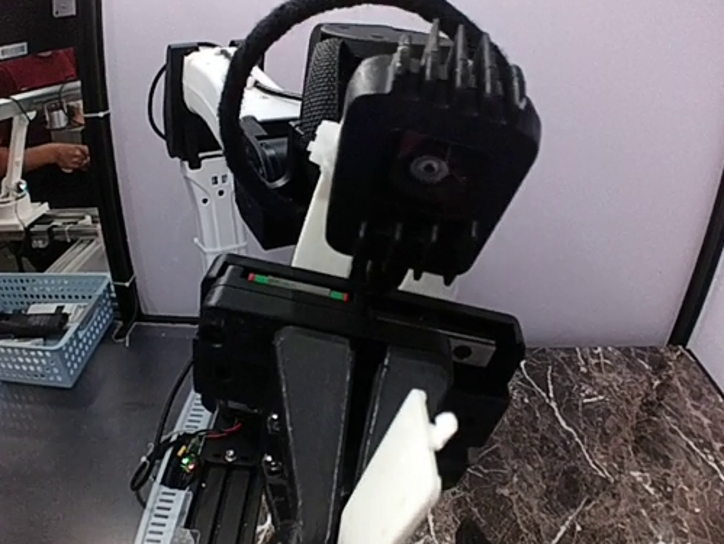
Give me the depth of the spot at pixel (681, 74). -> 61.9 cm
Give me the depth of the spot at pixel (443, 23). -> 9.1 cm
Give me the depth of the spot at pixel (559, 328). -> 82.7 cm
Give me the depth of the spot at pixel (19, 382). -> 62.9 cm
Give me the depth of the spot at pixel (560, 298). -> 79.9 cm
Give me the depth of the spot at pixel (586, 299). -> 80.1 cm
